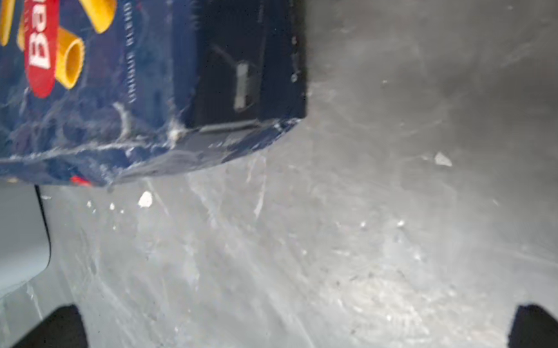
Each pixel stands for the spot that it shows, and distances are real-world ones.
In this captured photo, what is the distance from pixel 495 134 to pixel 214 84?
0.09m

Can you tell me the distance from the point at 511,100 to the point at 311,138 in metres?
0.08

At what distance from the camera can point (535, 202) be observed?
0.450ft

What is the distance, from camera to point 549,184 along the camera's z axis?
13.4 centimetres

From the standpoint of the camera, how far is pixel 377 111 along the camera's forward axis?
16.5 cm

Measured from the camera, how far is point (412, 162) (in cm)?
16.0

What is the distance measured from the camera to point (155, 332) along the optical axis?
27.2 cm

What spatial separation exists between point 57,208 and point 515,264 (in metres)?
0.30

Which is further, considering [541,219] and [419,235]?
[419,235]

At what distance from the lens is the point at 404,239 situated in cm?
16.7

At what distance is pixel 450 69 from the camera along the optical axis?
0.14m

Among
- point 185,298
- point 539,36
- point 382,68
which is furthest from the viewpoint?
point 185,298

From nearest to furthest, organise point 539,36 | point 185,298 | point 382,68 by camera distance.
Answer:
point 539,36 → point 382,68 → point 185,298

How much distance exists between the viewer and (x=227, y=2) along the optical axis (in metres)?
0.14

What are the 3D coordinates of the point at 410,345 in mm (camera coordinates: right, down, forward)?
(49, 56, 173)

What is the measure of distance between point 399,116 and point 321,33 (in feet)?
0.15

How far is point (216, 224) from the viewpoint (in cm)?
22.8

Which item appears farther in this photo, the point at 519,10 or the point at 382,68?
the point at 382,68

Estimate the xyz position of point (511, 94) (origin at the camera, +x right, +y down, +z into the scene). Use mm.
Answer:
(75, -24, 135)

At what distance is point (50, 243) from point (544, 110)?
0.34 m

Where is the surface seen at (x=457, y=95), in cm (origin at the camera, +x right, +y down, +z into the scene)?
(6.2, -2.6, 14.5)

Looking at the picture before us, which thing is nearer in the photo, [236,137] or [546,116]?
[546,116]

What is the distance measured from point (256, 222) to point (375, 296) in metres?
0.06
